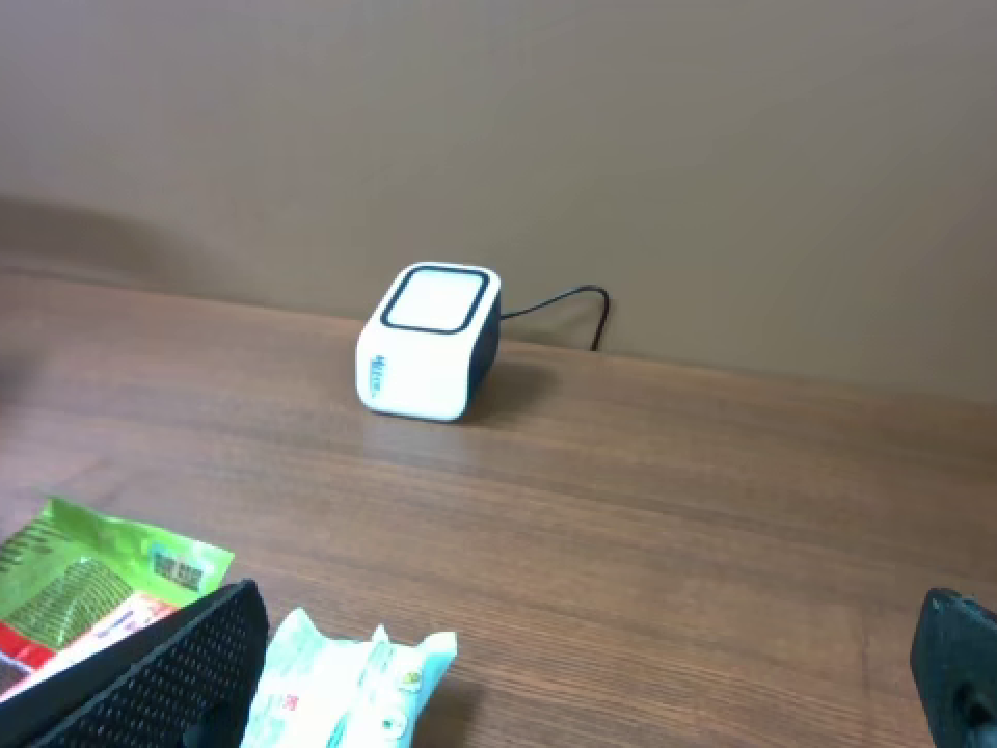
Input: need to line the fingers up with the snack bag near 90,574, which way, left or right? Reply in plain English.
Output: The snack bag near 90,574? left.
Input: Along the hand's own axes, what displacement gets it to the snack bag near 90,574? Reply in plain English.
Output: Move the gripper 237 mm left, 146 mm down and 173 mm forward.
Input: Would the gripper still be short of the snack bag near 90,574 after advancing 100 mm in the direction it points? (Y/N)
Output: Y
